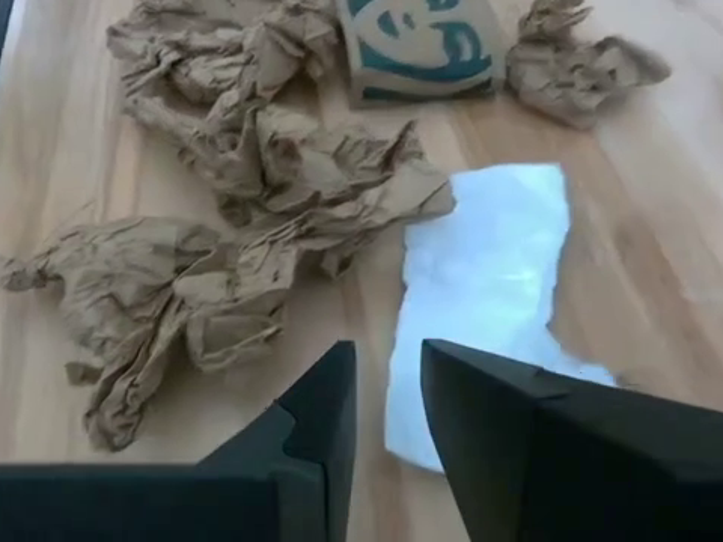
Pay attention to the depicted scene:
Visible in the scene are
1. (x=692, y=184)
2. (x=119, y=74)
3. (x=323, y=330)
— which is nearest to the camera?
(x=323, y=330)

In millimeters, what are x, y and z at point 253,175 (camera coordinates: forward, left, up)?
(138, 31, 27)

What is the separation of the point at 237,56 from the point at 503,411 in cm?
17.4

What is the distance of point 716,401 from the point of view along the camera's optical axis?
14.5 cm

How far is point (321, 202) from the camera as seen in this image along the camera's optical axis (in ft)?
0.455

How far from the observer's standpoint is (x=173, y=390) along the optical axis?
14.5 centimetres

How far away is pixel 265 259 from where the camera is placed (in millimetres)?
135

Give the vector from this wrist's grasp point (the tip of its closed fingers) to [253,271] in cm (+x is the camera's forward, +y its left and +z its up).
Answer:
(2.3, 3.6, 1.9)

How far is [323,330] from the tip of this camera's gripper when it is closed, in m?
0.049

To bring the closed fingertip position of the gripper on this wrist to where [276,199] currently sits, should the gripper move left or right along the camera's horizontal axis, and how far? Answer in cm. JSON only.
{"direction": "left", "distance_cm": 3.1}

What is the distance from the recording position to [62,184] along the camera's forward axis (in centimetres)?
18.3

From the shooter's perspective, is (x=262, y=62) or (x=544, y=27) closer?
(x=262, y=62)

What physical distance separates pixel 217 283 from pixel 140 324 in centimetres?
2.4

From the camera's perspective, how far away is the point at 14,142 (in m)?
0.193

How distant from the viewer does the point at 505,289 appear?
0.155 metres

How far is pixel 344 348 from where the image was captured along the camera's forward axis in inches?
3.93

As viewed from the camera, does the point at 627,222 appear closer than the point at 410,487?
No

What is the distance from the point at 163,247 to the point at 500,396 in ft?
0.355

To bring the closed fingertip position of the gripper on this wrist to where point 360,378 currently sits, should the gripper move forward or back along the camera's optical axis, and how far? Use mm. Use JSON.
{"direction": "forward", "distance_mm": 38}

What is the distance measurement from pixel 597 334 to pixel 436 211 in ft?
0.217

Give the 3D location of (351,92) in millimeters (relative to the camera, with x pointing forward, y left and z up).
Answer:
(191, 4, 70)

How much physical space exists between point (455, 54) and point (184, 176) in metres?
0.114

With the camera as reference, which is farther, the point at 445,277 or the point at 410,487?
the point at 445,277

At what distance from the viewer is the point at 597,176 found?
7.22 inches

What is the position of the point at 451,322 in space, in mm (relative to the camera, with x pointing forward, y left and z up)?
(150, -27, -16)

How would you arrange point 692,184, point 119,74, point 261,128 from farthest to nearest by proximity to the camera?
point 119,74, point 692,184, point 261,128

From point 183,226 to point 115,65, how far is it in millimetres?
121
